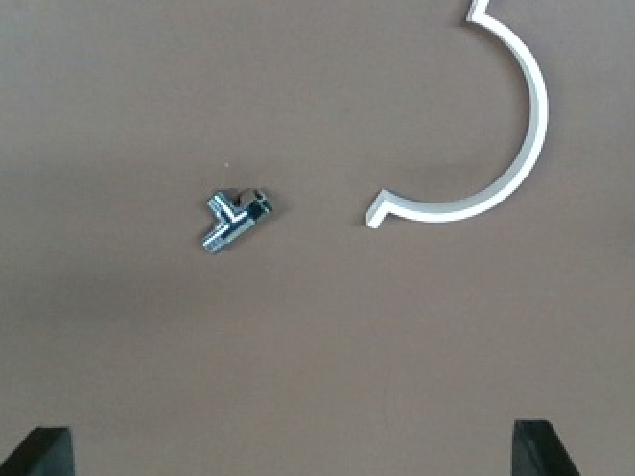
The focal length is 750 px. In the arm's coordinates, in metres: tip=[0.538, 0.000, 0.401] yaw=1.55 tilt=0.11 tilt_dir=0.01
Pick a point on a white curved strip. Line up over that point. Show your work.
White curved strip: pixel (390, 204)
Spot straight below the gripper: (327, 136)
Error right in the picture ≈ 0.046 m
Error up in the picture ≈ -0.050 m
Picture right, in the arm's axes = (cos(yaw), sin(yaw)) = (cos(1.55), sin(1.55)) = (0.021, 1.000)
Picture up, in the arm's axes = (-sin(yaw), cos(yaw)) = (-1.000, 0.021)
Move = error right · picture right + error up · picture up = 0.046 · (0.021, 1.000) + (-0.050) · (-1.000, 0.021) = (0.051, 0.045) m
New position = tip + move = (0.538, 0.000) + (0.051, 0.045) = (0.589, 0.045) m
Distance to move = √(0.051² + 0.045²) = 0.068 m
Lined up already (within 0.02 m)? 0.068 ≥ 0.02, so no
